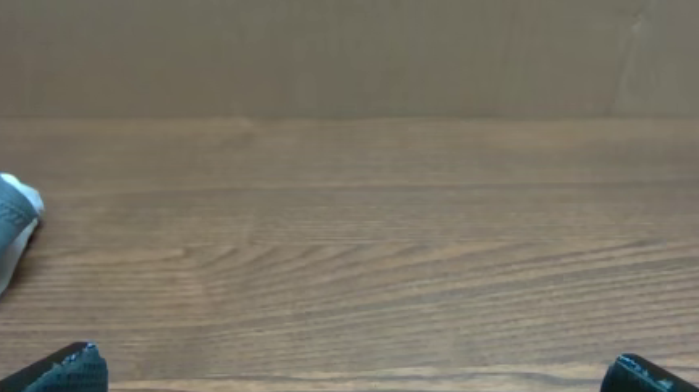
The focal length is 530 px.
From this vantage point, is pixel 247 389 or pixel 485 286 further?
pixel 485 286

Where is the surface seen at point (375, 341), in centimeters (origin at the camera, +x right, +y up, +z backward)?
(1.6, -8.9, -32.2)

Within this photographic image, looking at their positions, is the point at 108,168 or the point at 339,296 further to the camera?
the point at 108,168

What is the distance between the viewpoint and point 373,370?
0.304 meters

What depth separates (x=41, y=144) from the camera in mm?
543

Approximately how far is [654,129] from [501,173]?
235 mm

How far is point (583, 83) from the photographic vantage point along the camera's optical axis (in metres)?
0.611

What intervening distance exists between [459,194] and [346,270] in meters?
0.148

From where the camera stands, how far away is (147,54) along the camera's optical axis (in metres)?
0.564

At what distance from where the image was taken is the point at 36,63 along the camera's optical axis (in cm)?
56.5

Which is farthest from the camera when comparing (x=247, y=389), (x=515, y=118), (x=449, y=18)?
(x=515, y=118)

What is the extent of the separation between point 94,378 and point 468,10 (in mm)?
547

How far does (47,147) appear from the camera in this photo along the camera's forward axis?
536 millimetres

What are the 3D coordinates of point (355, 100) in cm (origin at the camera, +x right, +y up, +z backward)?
(0.8, 11.0, -60.6)

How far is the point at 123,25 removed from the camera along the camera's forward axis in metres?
0.546

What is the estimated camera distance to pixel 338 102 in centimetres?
60.6

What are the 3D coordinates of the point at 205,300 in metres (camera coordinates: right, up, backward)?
(-0.095, -0.070, -0.350)

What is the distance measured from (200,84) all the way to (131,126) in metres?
0.089

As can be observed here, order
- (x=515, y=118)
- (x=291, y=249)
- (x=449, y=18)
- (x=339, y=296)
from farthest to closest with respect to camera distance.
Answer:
(x=515, y=118) > (x=449, y=18) > (x=291, y=249) > (x=339, y=296)

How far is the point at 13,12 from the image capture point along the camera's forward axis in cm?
53.5

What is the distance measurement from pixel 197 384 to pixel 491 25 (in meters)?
0.467

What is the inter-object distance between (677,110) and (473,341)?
1.625 ft

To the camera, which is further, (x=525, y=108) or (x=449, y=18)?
(x=525, y=108)
